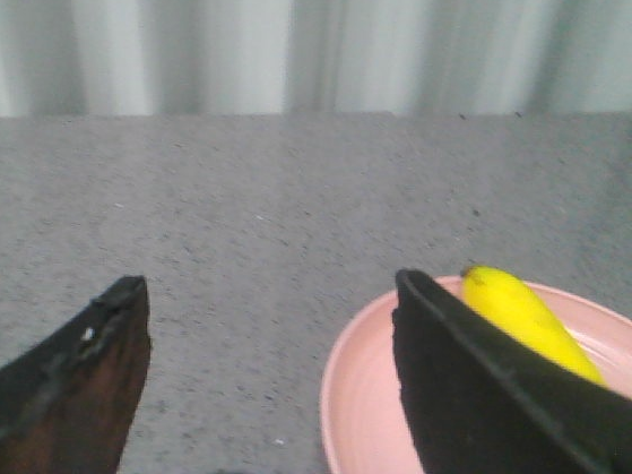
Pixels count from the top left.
Work out how much the end effector should move sideways and vertically to point at the pink plate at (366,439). Give it in m.
right: 0.049 / down: 0.143
How much does the wrist need to advance for the fingertips to be even with the pink plate, in m? Digits only.
0.115
Is the banana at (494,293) sitting left or right of the fingertips?
right
